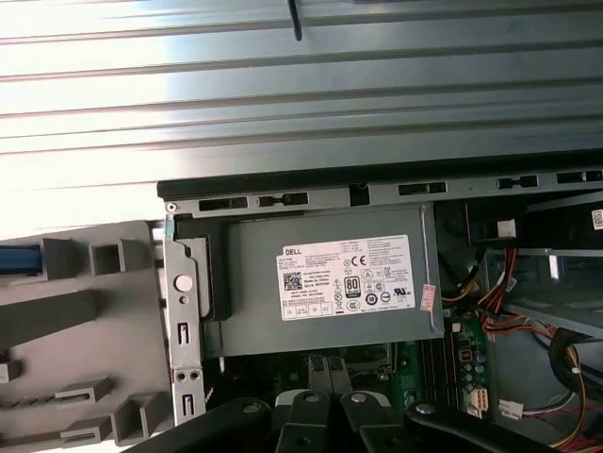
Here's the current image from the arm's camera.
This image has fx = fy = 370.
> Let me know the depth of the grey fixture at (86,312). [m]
0.350
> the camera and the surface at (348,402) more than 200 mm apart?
No
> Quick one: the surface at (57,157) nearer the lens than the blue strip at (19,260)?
No
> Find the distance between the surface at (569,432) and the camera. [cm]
36.5
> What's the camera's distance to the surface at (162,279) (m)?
0.372
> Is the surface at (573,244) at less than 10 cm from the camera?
No
